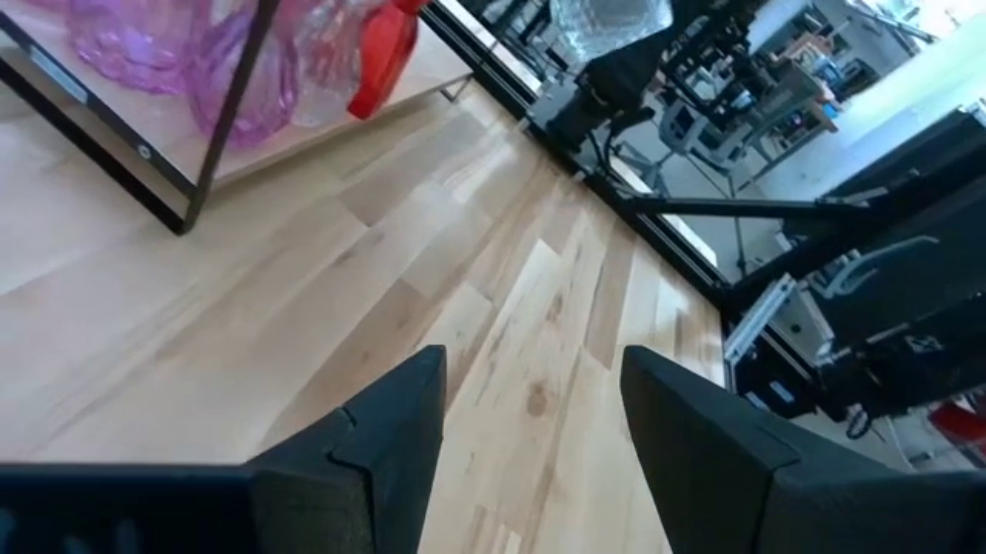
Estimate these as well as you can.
Query: Starting from the centre of the picture, which direction leads toward the pink vase at 131,36, left or right?
Result: left
Query: If you guide a person sharing the camera's view toward the pink vase at 131,36 by clock directions, with 12 straight ahead, is it closer to 3 o'clock or 9 o'clock?
Result: 9 o'clock
